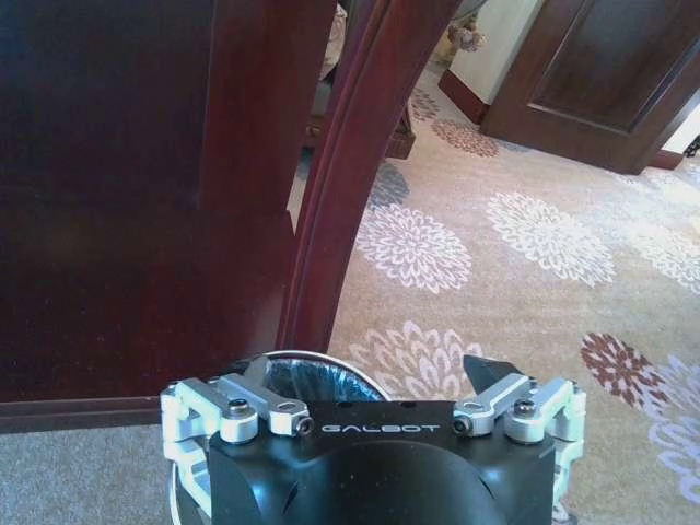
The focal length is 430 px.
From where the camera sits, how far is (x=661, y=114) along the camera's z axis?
1.771m

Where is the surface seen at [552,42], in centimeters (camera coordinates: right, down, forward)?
(78.4, -84.5, 160.8)

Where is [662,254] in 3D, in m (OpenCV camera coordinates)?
(1.069, -0.036, 1.434)

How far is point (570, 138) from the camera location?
1823 mm

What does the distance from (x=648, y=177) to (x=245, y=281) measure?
2026mm

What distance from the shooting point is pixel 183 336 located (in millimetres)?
656

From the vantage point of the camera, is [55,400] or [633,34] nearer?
[55,400]

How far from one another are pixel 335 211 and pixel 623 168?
1966mm

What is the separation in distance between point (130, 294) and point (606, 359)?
991 millimetres

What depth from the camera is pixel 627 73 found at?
5.491 feet

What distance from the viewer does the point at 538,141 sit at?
1.828m

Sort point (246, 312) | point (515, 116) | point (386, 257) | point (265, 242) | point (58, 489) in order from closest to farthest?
point (58, 489) < point (246, 312) < point (265, 242) < point (386, 257) < point (515, 116)

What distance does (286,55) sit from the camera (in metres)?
0.715

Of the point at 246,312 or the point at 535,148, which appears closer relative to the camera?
the point at 246,312

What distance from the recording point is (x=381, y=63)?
0.369 meters

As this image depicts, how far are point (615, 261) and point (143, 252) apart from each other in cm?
130.8

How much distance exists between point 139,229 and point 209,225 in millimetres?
126

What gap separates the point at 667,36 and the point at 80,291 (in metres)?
2.069

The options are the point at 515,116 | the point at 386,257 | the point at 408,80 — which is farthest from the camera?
the point at 515,116

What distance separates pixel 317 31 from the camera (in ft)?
2.314

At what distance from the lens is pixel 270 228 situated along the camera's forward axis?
894 millimetres

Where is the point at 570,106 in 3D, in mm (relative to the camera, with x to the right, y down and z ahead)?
(924, -652, 1749)

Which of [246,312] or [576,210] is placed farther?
[576,210]
